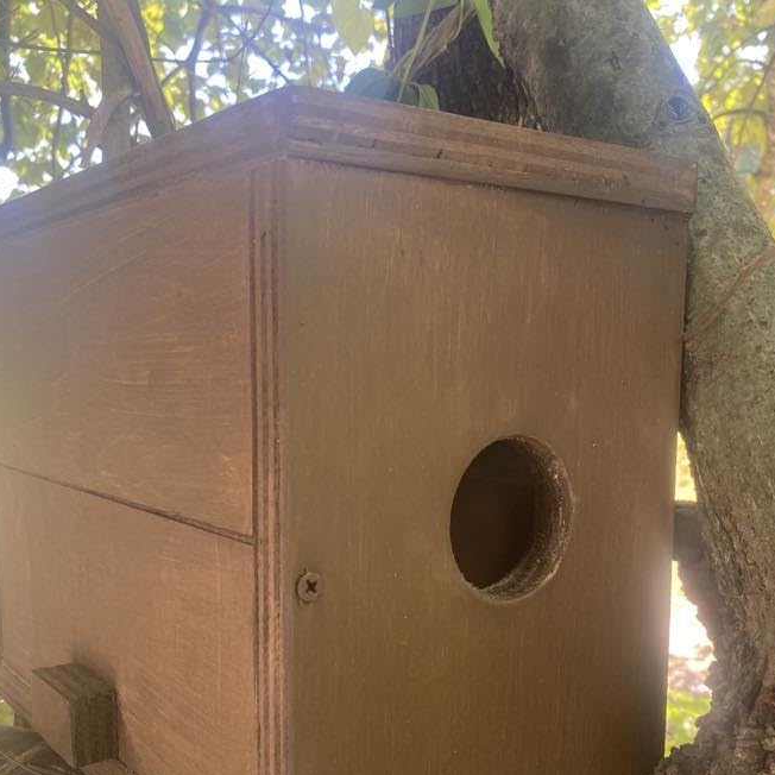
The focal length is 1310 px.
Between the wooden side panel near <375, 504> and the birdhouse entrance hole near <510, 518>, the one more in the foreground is the wooden side panel.
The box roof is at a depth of 39.5 cm.
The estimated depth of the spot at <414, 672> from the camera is 43.2 cm.
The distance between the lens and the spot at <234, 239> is 40.3 cm.
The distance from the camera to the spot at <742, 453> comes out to 48.5 cm.
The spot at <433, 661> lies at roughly 43.7 cm from the camera.
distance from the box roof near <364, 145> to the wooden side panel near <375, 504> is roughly 11.0 cm
